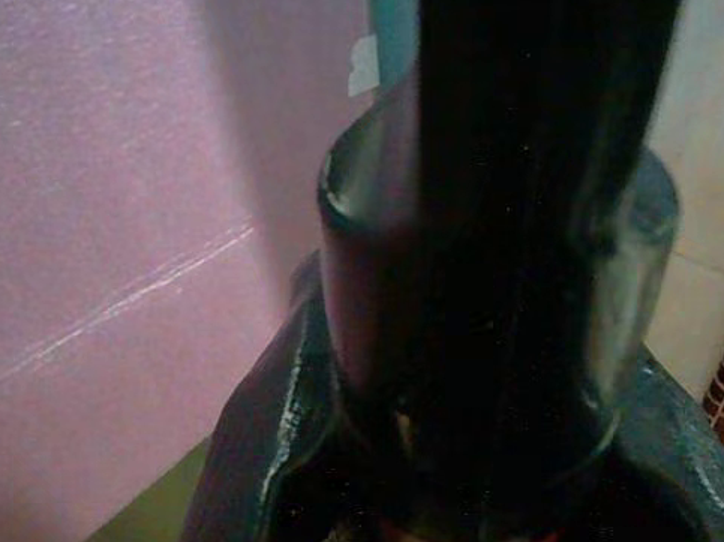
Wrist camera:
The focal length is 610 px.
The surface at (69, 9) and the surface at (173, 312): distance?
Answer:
Around 0.153 m
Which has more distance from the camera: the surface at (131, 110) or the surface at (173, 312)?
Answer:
The surface at (173, 312)
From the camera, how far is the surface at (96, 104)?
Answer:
Around 0.257 m
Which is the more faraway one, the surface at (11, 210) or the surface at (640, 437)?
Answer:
The surface at (11, 210)
